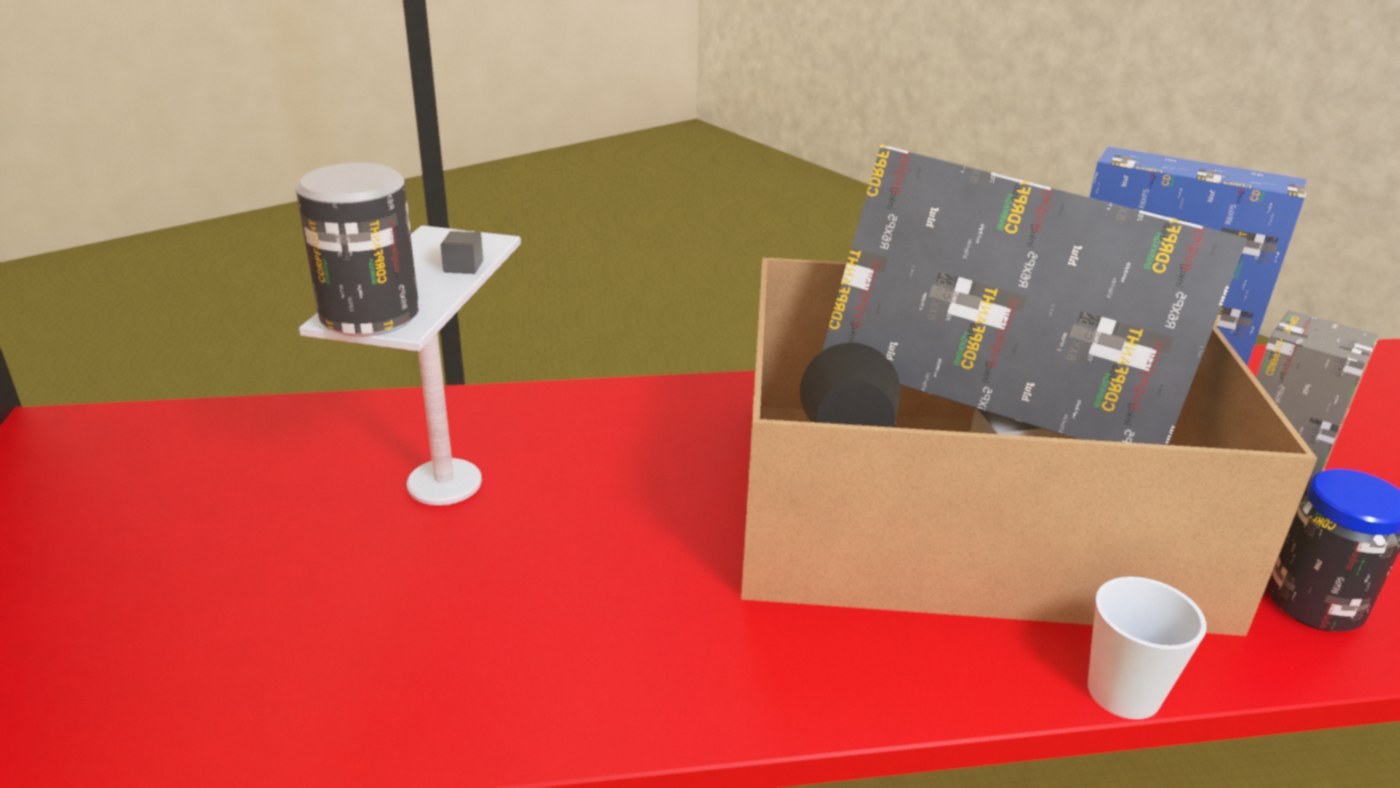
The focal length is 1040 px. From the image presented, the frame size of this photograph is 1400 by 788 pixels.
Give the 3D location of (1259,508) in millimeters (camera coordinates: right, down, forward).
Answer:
(410, 84, 765)

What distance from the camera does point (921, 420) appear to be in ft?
3.555

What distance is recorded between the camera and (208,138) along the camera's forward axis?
3.694 metres

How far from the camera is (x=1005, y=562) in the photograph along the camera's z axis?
2.650 feet

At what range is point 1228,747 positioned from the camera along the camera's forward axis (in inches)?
72.85

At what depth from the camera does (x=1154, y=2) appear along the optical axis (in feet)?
10.454

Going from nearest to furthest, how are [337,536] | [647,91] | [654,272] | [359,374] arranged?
[337,536] → [359,374] → [654,272] → [647,91]

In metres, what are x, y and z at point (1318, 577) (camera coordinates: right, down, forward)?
(0.480, 0.143, 0.812)

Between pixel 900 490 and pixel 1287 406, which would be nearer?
pixel 900 490

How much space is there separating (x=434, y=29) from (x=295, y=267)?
1.193 m

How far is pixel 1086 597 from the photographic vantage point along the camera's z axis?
0.819 metres

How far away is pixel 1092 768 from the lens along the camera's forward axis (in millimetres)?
1803

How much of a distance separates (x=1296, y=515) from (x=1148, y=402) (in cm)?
14.1

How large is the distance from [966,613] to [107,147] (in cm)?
359.8

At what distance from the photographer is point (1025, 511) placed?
78.2 centimetres

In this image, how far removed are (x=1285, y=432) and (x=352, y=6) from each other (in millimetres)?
3776

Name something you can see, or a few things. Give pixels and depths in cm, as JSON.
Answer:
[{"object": "box", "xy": [1032, 298], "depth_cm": 89.5}, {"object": "can", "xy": [359, 248], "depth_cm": 73.2}]

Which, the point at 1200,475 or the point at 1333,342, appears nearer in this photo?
the point at 1200,475
